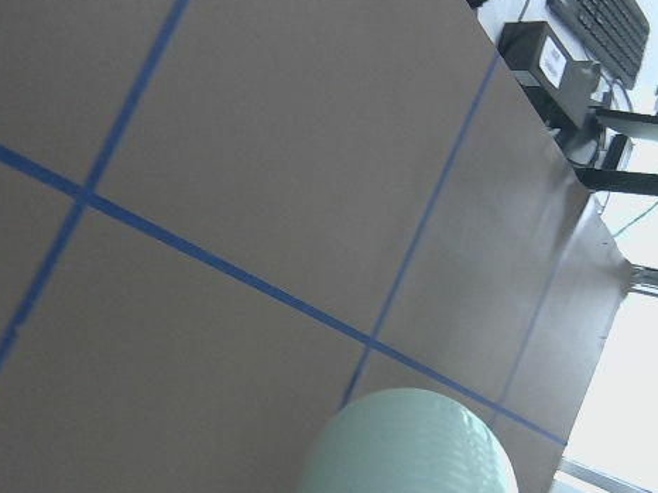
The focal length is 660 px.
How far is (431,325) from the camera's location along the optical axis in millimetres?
806

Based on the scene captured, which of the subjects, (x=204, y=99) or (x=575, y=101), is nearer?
(x=204, y=99)

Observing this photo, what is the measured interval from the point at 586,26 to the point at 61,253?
3.521 feet

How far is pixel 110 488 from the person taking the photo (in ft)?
1.722

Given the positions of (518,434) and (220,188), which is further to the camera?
(518,434)

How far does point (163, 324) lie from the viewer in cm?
53.4

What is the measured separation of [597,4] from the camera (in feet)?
4.009

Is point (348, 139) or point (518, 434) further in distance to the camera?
point (518, 434)

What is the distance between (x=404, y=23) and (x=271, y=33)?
174 millimetres

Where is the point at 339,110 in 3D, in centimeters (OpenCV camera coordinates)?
(1.0, -12.9, 63.0)

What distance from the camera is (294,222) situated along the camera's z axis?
0.615m

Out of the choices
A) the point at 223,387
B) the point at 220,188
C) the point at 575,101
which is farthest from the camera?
the point at 575,101

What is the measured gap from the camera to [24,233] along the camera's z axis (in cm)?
44.5

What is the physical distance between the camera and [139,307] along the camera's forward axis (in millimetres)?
515

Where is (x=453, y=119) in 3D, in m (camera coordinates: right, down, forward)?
(0.144, -0.146, 0.758)

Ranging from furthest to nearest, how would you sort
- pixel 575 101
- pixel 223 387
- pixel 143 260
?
pixel 575 101
pixel 223 387
pixel 143 260

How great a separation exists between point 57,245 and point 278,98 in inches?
8.84

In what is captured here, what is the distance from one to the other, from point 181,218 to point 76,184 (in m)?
0.089

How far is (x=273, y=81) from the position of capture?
0.569m

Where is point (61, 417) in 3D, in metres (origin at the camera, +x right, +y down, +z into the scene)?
(-0.198, 0.127, 0.485)

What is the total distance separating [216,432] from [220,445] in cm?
1.5

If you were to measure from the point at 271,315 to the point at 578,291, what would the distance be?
681 millimetres

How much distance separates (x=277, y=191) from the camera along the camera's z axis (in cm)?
59.3
